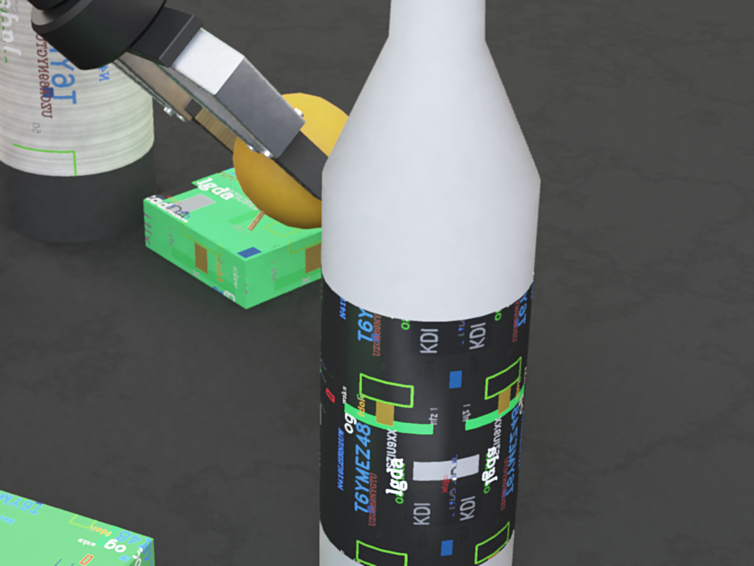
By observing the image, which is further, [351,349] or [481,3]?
[351,349]

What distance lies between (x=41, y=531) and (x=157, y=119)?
52.5cm

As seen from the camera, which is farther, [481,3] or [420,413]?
[420,413]

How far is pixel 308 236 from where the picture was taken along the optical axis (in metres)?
0.91

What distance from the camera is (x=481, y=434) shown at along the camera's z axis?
631 mm

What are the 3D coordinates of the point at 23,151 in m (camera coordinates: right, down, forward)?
(-0.186, -0.069, 0.935)

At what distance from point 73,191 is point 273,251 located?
0.12 m

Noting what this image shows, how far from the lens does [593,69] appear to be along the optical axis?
46.55 inches

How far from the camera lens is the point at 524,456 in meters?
0.79

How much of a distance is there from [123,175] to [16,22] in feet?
0.34

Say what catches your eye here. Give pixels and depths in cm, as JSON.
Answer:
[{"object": "box", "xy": [225, 244], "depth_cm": 89.9}]

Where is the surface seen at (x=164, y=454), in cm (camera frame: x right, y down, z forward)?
(-9.5, 7.6, 78.9)

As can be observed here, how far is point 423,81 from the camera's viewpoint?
22.78 inches

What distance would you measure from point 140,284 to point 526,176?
0.36 metres

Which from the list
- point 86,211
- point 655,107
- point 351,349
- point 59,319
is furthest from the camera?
point 655,107

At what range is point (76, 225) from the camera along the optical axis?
37.53 inches

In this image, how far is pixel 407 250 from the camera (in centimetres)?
58.9

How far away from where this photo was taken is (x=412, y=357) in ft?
2.00
